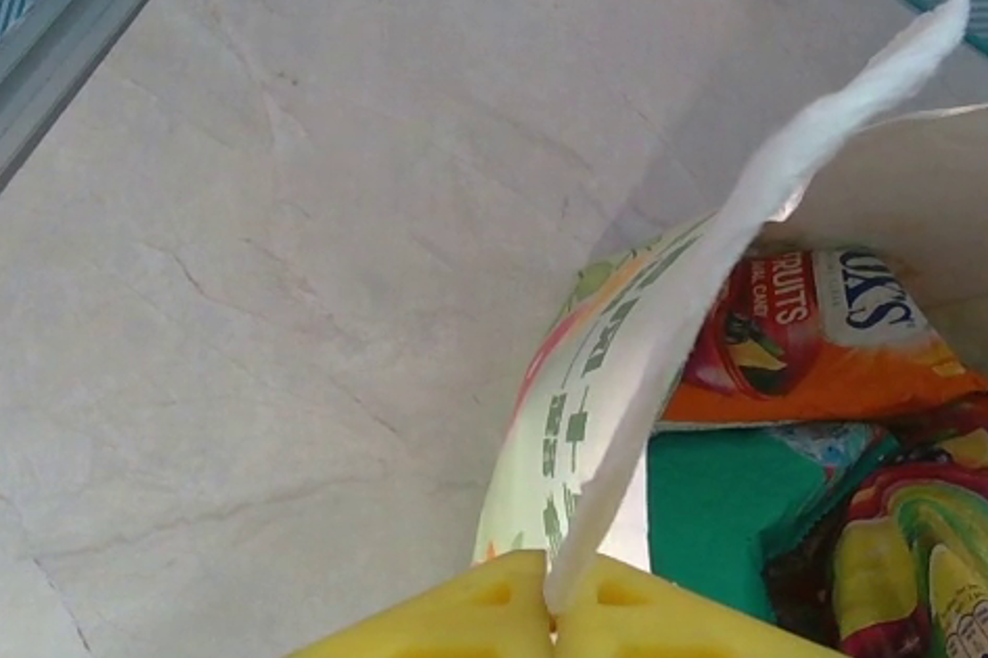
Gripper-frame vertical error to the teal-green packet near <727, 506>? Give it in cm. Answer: 9.1 cm down.
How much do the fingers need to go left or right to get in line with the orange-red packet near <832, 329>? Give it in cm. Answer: 9.0 cm right.
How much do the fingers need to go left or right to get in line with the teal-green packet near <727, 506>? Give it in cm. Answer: 5.2 cm right.
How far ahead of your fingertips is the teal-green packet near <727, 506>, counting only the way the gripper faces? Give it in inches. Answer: 4.7 in.
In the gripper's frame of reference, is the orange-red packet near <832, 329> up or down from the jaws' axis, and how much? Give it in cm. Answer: 5.3 cm down.
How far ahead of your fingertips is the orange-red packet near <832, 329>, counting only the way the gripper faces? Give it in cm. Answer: 15.9 cm.
